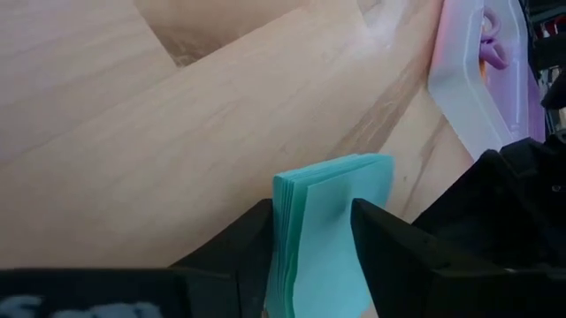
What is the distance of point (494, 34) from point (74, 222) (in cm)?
42.4

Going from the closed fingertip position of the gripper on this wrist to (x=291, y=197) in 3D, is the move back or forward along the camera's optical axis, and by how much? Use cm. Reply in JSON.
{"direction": "back", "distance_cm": 2.0}

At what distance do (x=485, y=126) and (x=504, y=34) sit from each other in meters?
0.193

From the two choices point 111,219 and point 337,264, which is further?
point 337,264

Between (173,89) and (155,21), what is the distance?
0.021m

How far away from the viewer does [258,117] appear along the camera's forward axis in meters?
0.113

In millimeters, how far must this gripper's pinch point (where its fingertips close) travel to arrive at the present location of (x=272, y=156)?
26

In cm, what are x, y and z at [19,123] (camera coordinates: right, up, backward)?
(-6.1, 0.9, -6.5)

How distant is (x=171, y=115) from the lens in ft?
0.293

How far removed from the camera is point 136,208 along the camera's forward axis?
80mm

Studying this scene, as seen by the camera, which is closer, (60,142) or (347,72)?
(60,142)

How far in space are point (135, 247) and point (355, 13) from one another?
16.5 cm

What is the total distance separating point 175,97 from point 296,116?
54mm

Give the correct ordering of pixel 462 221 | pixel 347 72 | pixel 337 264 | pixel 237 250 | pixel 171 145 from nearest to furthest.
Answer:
pixel 237 250, pixel 171 145, pixel 337 264, pixel 462 221, pixel 347 72

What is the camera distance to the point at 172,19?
9.2 cm

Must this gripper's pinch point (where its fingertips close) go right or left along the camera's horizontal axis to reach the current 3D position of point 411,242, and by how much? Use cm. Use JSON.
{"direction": "right", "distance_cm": 2.1}

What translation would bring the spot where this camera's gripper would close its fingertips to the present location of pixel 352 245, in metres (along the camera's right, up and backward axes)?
(0.018, -0.018, -0.013)

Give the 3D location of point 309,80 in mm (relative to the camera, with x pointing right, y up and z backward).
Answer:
(12, 38, -136)

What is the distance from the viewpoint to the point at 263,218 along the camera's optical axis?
8.6 centimetres

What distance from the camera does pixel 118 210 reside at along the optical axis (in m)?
0.077

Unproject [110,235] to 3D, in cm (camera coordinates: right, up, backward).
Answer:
(-4.6, -2.0, -7.6)

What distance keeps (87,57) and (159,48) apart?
0.020m

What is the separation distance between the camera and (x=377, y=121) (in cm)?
17.6

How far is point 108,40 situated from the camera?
79 millimetres

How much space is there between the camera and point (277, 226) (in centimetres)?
9.5

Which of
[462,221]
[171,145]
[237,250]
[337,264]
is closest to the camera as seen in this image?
[237,250]
